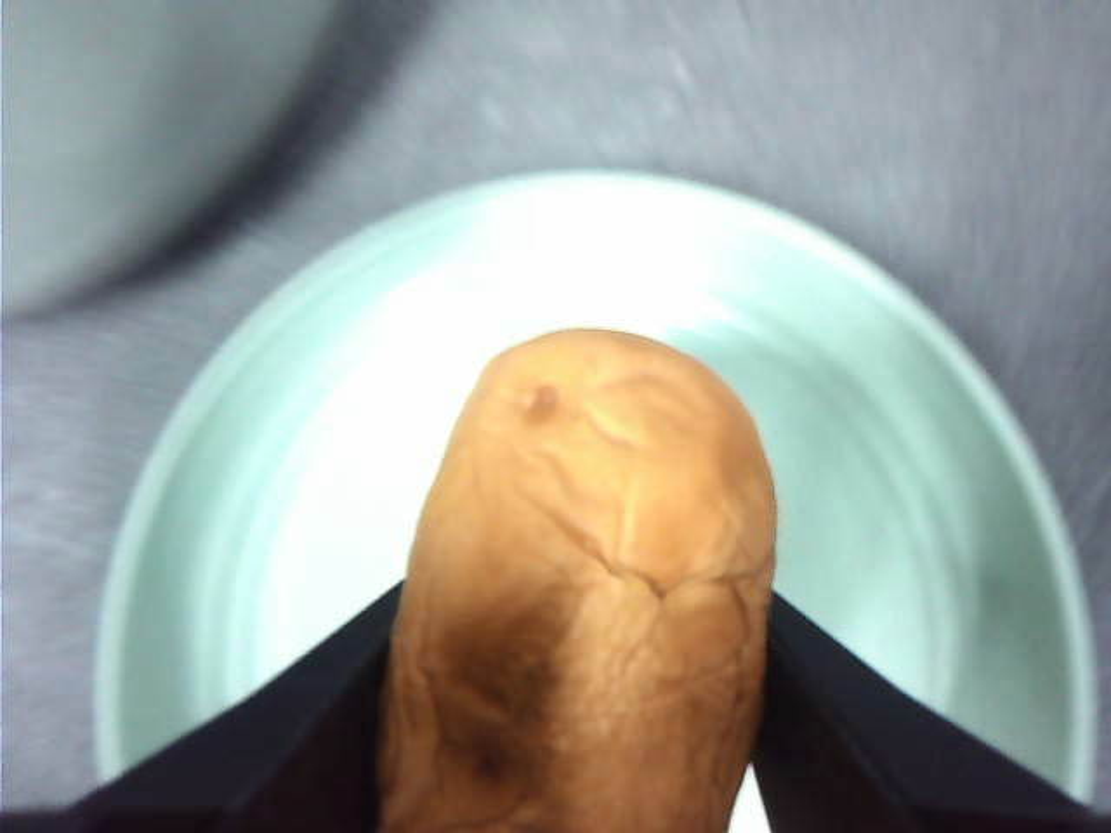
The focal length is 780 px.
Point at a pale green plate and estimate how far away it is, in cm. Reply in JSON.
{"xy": [924, 542], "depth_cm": 17.0}
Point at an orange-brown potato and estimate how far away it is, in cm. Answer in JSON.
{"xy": [577, 655], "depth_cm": 8.3}
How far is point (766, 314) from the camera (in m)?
0.18
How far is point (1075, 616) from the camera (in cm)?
16.4
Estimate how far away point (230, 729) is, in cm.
8.0
